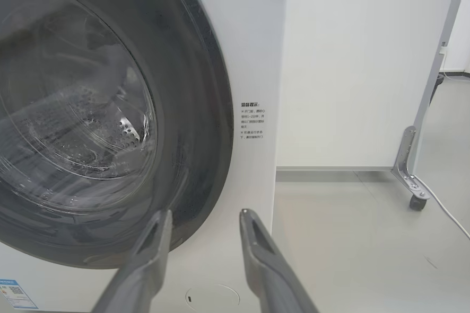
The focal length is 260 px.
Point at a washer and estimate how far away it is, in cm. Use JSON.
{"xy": [78, 113], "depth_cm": 37.6}
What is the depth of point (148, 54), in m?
0.266
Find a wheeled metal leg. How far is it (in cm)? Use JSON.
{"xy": [420, 192], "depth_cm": 82.4}
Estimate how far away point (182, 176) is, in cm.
32.8
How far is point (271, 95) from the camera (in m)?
0.290
